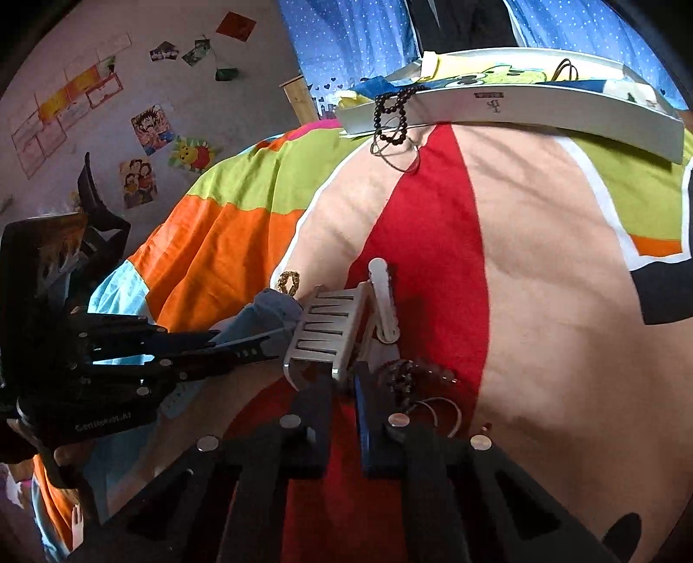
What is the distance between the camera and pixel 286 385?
141mm

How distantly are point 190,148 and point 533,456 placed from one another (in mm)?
2277

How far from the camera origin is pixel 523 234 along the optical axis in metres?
0.132

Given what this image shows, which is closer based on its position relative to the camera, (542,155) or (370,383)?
(370,383)

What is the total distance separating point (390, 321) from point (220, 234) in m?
0.250

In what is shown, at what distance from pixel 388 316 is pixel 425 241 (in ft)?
0.188

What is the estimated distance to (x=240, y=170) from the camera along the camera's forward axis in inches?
18.21

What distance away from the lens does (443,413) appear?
10.8 cm

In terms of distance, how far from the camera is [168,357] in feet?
0.421

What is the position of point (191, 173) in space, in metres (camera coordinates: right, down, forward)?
(-1.151, -0.979, 1.631)

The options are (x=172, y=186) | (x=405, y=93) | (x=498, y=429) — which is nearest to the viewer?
(x=498, y=429)

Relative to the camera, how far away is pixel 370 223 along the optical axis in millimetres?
196

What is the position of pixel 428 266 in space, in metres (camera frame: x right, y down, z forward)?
(0.053, -0.022, 0.159)

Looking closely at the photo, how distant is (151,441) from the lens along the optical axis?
0.427 feet

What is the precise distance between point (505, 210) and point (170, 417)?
26.1cm

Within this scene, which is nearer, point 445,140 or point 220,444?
point 220,444

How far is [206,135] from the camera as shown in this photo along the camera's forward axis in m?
1.584
